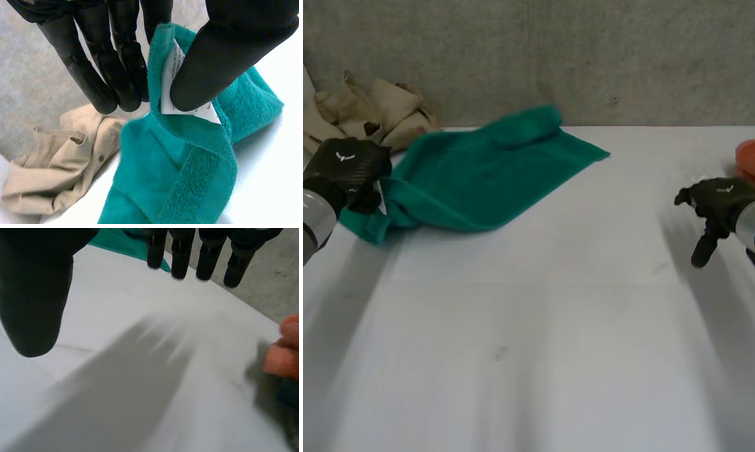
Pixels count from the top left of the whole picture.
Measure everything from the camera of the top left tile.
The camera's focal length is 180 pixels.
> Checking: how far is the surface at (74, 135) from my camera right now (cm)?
38.8 centimeters.
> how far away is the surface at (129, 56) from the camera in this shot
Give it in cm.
13.5 centimeters.
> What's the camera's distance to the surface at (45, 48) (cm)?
50.8 centimeters.
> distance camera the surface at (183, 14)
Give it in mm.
642 millimeters.
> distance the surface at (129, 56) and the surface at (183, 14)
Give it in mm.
609 millimeters.
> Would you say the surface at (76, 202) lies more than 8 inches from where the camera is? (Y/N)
Y.
